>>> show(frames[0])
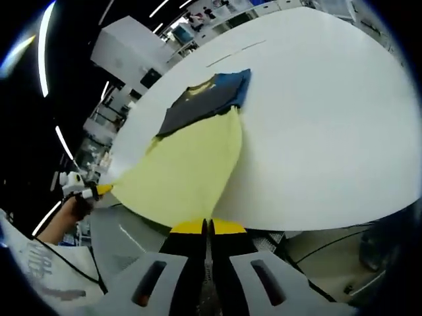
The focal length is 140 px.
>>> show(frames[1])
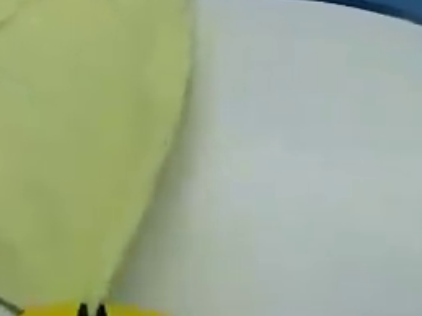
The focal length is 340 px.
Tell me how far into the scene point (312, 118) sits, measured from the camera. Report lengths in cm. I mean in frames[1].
16.7 cm

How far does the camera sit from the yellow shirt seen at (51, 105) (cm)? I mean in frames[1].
20.3 cm

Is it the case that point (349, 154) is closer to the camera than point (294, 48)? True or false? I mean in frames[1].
true

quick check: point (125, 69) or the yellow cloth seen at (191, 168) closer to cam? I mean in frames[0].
the yellow cloth seen at (191, 168)

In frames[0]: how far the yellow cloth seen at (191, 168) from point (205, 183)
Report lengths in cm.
4.7 cm

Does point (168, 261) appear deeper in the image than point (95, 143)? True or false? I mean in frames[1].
false

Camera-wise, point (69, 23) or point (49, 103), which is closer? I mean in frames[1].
point (49, 103)

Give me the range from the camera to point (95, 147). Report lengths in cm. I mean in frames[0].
540.6 cm

